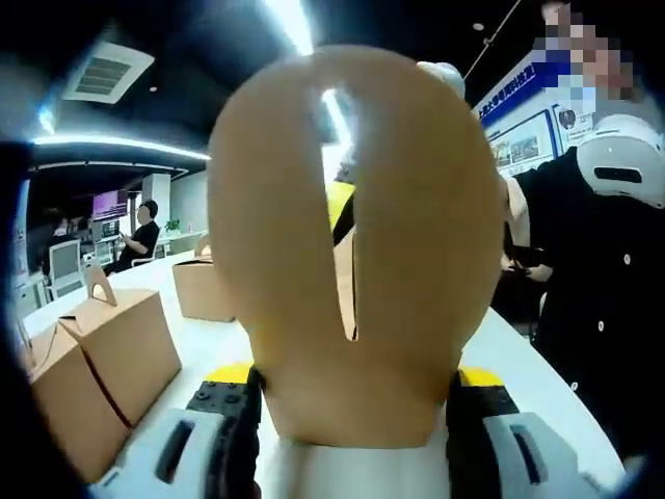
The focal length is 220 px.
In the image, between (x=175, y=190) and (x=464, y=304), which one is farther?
(x=175, y=190)

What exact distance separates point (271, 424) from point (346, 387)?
9.1cm

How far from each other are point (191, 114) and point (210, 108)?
13.36 inches

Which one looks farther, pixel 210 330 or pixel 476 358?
pixel 210 330

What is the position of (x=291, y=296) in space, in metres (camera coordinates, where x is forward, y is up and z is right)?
(0.065, -0.009, -0.018)

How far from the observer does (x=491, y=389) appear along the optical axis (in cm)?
7.0

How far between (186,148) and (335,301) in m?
5.065

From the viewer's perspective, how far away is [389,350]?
70 millimetres

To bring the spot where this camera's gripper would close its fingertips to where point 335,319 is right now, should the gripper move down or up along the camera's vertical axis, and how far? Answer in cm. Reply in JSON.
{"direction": "up", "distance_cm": 3.4}

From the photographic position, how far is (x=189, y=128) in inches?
98.12

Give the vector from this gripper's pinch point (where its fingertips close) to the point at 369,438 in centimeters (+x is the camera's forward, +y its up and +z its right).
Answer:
(-3.0, -4.5, 1.4)

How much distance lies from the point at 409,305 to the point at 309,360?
1.65 inches

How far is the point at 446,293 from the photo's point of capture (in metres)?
0.060

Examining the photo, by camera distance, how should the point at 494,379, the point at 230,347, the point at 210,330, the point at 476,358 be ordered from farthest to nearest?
the point at 210,330
the point at 230,347
the point at 476,358
the point at 494,379

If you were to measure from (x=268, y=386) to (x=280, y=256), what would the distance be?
0.216ft

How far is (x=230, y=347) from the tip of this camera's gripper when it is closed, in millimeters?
159

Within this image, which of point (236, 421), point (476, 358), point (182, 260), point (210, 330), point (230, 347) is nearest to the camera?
point (236, 421)

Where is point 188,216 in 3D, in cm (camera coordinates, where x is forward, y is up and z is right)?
(439.3, 126.0, -409.8)

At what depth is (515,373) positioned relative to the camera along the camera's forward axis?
0.487 ft

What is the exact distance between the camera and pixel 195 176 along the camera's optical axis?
14.050 ft

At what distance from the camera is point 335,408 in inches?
3.36

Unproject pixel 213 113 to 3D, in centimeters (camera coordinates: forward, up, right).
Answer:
(238.2, 245.5, -219.1)

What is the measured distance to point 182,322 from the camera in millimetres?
244

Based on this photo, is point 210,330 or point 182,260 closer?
point 210,330

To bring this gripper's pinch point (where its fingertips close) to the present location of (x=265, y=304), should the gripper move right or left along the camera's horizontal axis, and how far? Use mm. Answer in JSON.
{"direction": "left", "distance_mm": 24}

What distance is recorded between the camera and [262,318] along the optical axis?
0.069m
